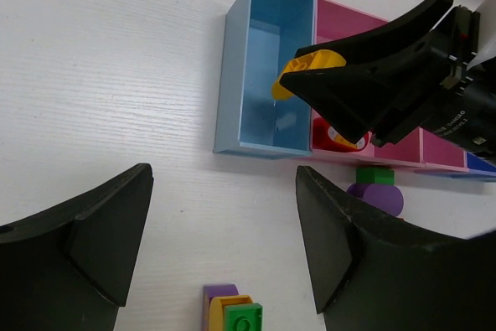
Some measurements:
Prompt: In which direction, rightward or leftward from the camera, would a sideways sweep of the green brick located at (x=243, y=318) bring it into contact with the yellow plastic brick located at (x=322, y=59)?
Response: rightward

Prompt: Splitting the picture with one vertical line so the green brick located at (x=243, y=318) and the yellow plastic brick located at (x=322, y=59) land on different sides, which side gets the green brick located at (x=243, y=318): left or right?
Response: left

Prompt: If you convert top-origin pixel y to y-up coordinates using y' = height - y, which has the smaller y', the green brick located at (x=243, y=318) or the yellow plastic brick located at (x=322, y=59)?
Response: the green brick

